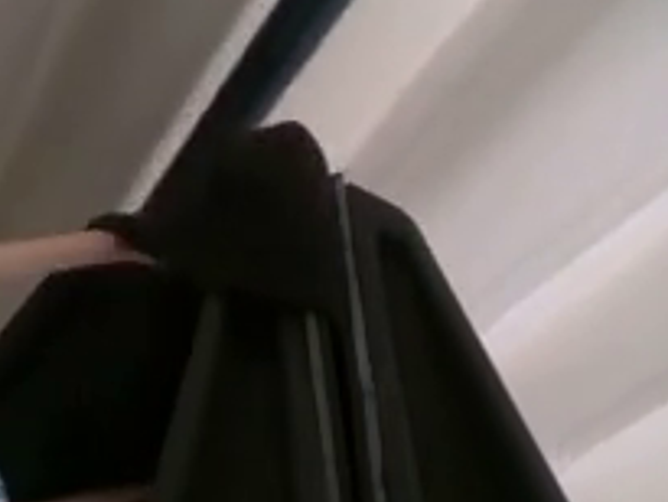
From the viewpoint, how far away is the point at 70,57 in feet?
2.10

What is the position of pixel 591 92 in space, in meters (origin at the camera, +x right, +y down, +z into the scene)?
(0.135, -0.084, 0.573)

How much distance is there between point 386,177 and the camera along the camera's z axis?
67.4cm

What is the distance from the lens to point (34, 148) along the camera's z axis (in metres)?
0.70

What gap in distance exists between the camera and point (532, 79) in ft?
1.94

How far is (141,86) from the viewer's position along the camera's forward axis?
600 mm

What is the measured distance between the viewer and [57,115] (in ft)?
2.20

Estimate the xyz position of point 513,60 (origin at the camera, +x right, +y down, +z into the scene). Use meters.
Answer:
(0.098, -0.105, 0.593)

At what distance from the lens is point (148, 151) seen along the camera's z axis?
2.013 feet

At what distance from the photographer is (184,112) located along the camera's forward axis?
1.924 feet

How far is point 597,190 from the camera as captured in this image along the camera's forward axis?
59.4 cm

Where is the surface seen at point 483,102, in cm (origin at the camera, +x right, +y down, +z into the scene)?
(8.4, -8.5, 61.3)
